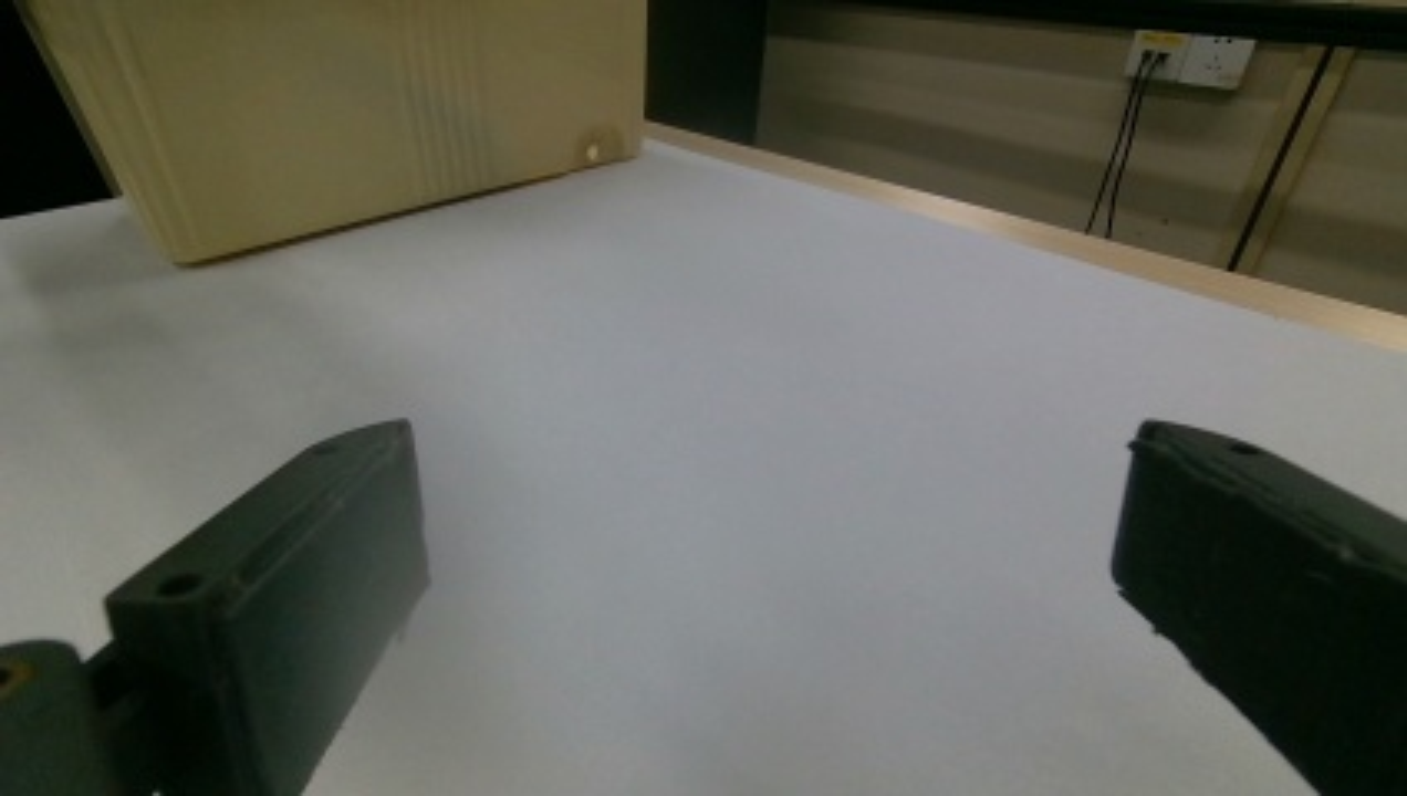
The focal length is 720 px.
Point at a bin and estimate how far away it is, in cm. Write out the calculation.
Pixel: (333, 117)
Edges: (87, 132), (642, 132)
Span in the image = 642 - 87 = 555 px
True span ≈ 33.0 cm
Depth = focal length * true span / span in the image = 720 * 33.0 / 555 = 42.8 cm
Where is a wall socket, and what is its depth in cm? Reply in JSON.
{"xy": [1176, 58], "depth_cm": 115.0}
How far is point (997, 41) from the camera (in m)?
1.31
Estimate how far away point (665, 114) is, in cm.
116.0
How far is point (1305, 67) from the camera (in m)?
1.08
